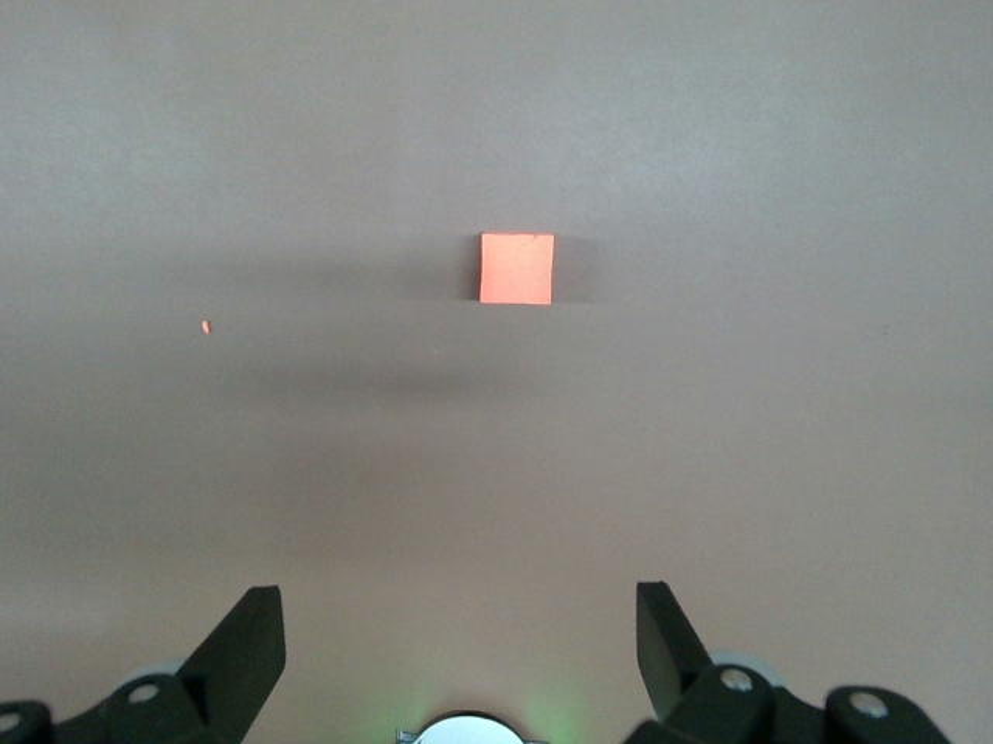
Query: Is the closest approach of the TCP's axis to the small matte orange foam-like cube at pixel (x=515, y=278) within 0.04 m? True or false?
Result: False
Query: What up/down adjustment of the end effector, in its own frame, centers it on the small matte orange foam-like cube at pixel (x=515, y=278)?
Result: Up: 10.1 cm
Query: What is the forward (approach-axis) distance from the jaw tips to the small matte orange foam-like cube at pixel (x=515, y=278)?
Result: 37.1 cm
